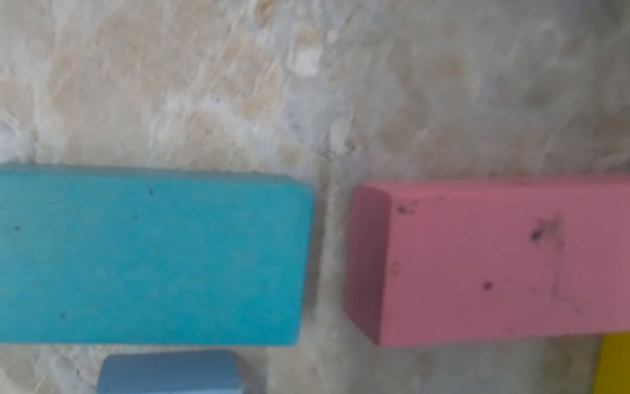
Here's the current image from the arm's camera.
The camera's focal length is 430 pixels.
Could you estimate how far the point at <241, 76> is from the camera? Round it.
It's about 0.09 meters away.
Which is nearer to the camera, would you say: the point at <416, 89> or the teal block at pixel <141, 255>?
The teal block at pixel <141, 255> is nearer.
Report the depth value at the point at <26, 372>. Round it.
0.08 meters from the camera.
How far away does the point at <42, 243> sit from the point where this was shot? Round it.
Close to 0.06 meters.
